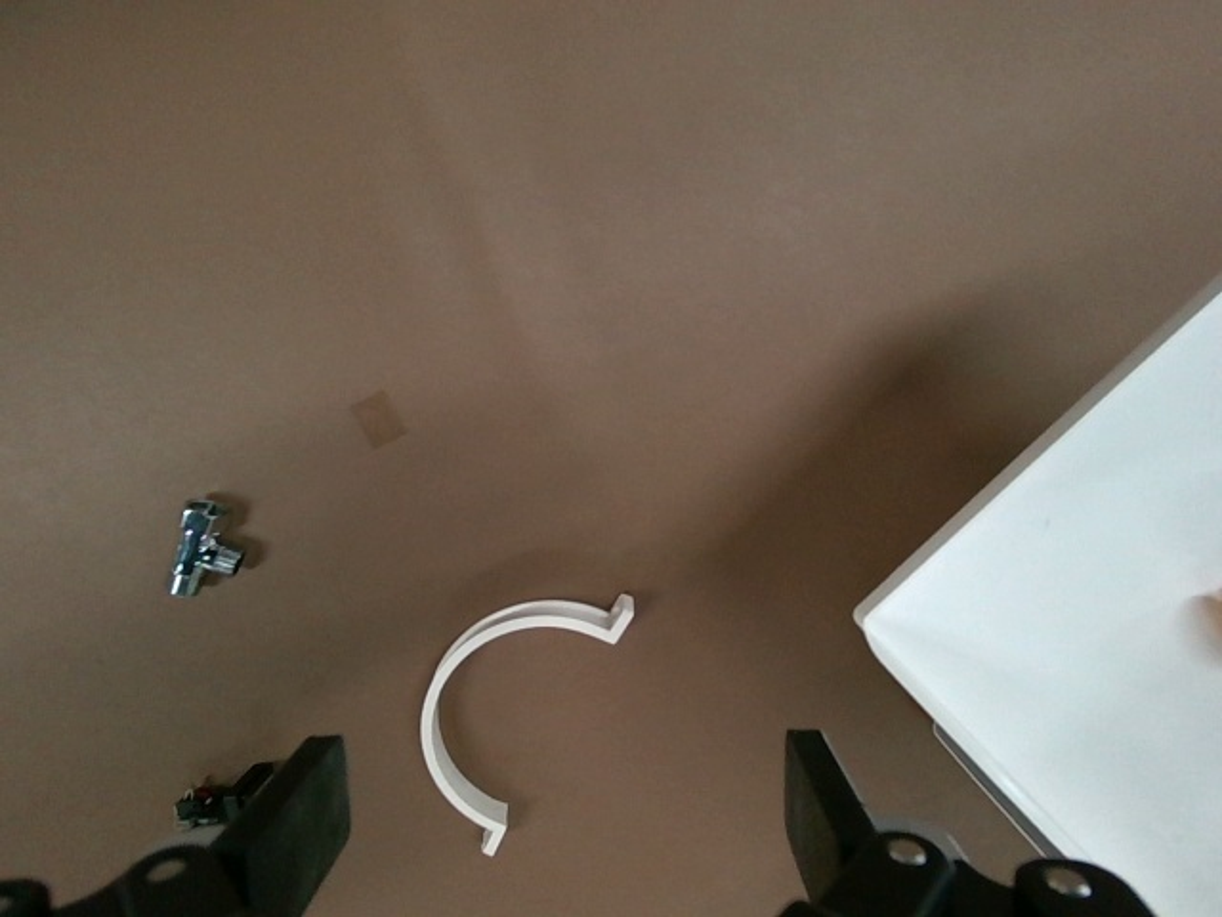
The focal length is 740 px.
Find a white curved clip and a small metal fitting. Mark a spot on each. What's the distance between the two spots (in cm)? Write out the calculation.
White curved clip: pixel (430, 730), depth ≈ 47.0 cm
Small metal fitting: pixel (201, 545), depth ≈ 43.4 cm
Difference in the image plane ≈ 17.6 cm
Depth difference = 47.0 - 43.4 = 3.6 cm
Straight-line distance = √(difference in the image plane² + depth difference²) = √(17.6² + 3.6²) = 18.0 cm
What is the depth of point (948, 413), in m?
0.477
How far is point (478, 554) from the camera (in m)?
0.466
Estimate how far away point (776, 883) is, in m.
0.536
